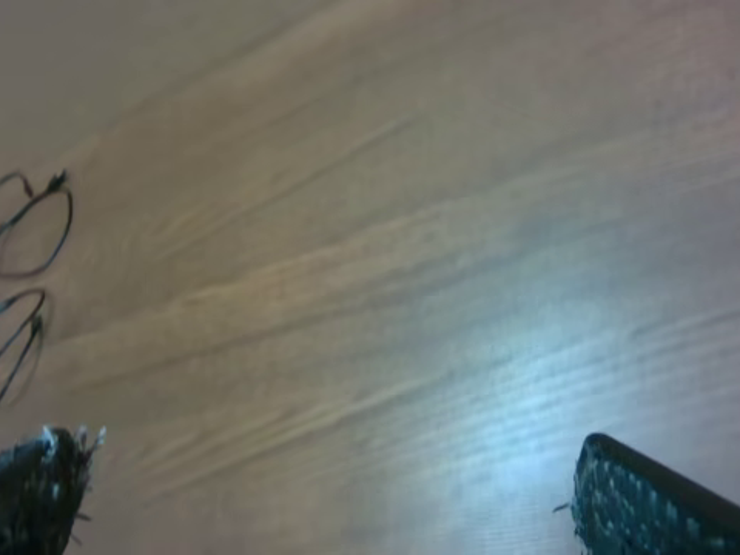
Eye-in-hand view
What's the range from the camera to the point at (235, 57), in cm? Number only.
72.7
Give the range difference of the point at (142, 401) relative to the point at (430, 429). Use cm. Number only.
13.0
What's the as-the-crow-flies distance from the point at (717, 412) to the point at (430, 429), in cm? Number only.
20.3
